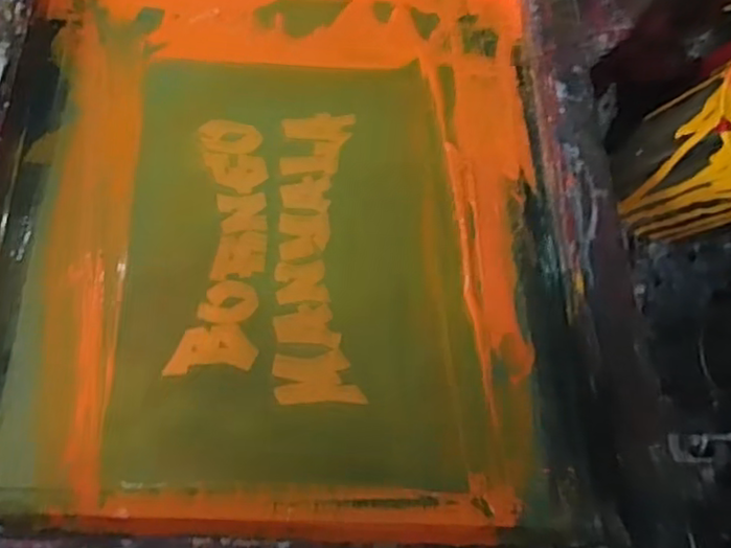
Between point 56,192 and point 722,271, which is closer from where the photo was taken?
point 56,192

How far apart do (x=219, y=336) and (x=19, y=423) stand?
4.63 inches

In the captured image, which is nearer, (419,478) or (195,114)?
(419,478)

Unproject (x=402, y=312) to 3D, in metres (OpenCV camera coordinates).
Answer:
(0.020, 0.023, 0.421)

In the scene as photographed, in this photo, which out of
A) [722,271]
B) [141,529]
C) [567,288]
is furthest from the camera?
[722,271]

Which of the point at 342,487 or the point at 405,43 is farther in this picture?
the point at 405,43

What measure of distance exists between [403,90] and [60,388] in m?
0.298

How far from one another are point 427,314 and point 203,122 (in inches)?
7.62

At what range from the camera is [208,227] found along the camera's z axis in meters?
0.426

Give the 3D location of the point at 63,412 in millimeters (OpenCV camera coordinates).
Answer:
(-166, 76, 368)

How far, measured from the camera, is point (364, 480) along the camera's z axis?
0.379 metres

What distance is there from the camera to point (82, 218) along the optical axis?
0.416 metres

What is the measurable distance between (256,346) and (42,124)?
8.13 inches

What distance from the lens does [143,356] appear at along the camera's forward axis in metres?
0.386

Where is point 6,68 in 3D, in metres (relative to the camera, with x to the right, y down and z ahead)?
(-0.228, -0.130, 0.421)

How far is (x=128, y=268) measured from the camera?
40.8cm

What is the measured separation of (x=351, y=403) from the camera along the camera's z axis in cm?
39.6

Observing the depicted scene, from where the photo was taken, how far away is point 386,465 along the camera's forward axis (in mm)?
383

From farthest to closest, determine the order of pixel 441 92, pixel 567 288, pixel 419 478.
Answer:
pixel 441 92, pixel 567 288, pixel 419 478

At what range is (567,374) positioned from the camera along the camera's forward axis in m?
0.419

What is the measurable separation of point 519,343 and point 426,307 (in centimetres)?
5.8

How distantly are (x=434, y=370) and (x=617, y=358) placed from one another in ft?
0.317

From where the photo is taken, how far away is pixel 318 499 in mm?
372
